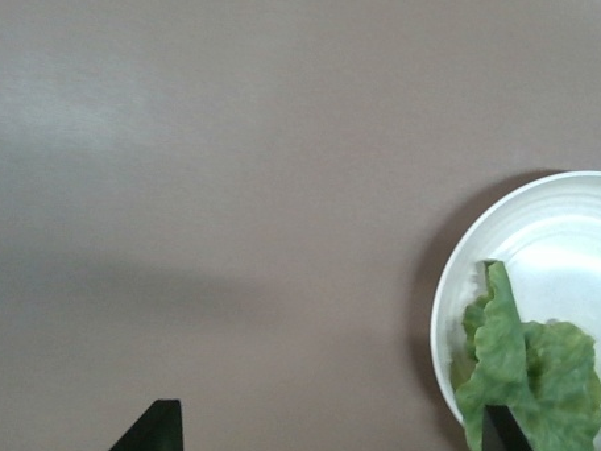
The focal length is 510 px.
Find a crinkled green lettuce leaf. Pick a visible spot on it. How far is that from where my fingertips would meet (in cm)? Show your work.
Where the fingertips would meet: pixel (333, 428), depth: about 16.4 cm
Crinkled green lettuce leaf: pixel (535, 368), depth: about 34.1 cm
Ahead = object depth - fingertip depth = 34.1 - 16.4 = 17.7 cm
Right of the fingertips: about 12.4 cm
Down from the fingertips: about 2.7 cm
Distance = sqrt(ahead^2 + right^2 + down^2) = sqrt(17.7^2 + 12.4^2 + 2.7^2) = 21.8 cm
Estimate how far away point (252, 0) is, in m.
0.317
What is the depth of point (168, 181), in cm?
32.2
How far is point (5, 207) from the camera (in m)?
0.316
